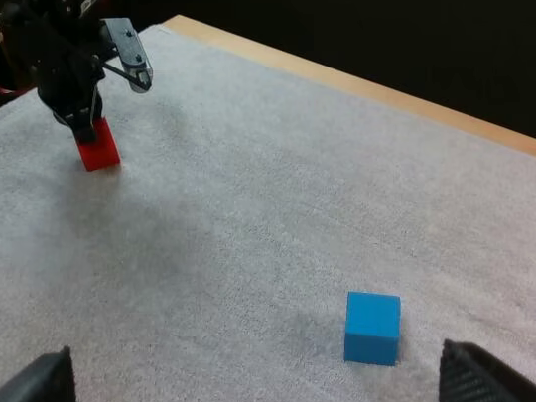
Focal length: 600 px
the blue cube located at x=373, y=314 measured width	3.9 cm.
range to the blue cube located at x=373, y=314	46.9 cm.
